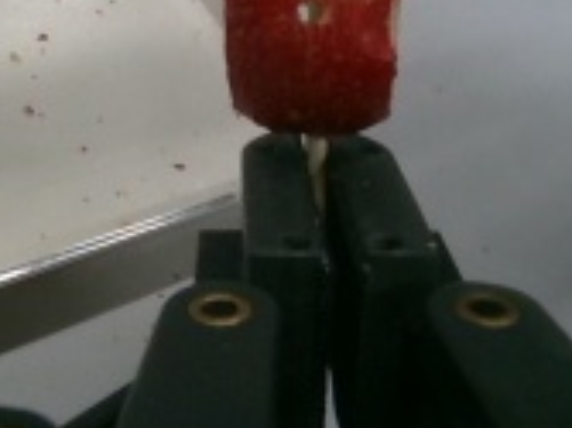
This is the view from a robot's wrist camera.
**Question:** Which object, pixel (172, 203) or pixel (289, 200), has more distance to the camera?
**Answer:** Pixel (172, 203).

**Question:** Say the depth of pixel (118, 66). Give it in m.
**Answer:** Roughly 0.17 meters.

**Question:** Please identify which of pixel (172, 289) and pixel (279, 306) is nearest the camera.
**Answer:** Pixel (279, 306).

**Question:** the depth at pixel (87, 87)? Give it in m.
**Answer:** Roughly 0.17 meters.

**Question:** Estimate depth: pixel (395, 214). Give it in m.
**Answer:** Roughly 0.08 meters.

